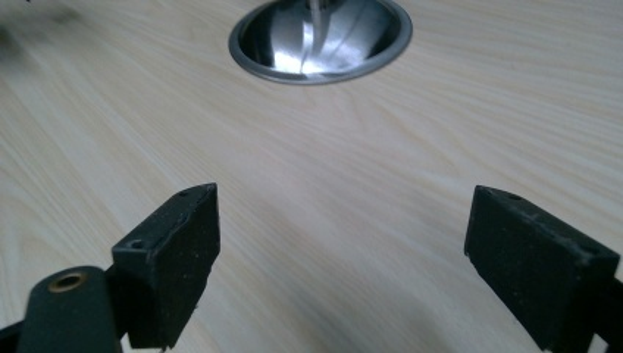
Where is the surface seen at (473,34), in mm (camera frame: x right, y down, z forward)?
(122, -107, 239)

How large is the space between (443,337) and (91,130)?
23.3 centimetres

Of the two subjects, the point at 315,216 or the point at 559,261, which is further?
the point at 315,216

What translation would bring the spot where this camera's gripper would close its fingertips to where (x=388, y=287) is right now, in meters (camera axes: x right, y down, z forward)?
(0.023, 0.039, 0.017)

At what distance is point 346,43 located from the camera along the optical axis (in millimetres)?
238

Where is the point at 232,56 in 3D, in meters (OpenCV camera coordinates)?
(-0.060, -0.091, 0.243)

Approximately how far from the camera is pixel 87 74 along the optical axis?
0.833 ft

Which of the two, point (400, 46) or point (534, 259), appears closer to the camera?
point (534, 259)

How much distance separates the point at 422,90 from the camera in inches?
8.03

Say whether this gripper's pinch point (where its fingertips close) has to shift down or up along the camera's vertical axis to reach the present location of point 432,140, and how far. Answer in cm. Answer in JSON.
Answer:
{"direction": "up", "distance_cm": 2.6}

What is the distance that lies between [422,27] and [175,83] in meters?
0.195

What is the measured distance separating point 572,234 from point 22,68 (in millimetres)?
376

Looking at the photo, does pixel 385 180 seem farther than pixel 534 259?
Yes

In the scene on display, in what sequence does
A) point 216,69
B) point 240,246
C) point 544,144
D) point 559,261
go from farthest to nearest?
point 216,69 > point 544,144 > point 240,246 > point 559,261

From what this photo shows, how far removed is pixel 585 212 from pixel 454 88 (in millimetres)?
99

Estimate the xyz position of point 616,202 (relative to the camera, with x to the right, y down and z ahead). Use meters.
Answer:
(0.137, 0.012, 0.142)

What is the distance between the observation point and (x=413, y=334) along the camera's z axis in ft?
0.385

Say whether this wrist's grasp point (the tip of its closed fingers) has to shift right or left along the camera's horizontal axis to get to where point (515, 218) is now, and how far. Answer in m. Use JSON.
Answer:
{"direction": "right", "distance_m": 0.039}

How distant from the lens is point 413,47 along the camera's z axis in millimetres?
235

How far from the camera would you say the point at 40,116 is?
0.737 ft

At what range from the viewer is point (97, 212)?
167 mm

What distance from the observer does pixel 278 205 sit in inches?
6.29

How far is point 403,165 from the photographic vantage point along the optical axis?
0.168m

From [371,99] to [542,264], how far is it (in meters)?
0.152

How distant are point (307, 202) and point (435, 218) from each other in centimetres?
6.1

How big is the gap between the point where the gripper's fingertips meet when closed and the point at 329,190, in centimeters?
5.0

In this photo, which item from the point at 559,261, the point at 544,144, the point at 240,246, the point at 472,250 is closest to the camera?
the point at 559,261
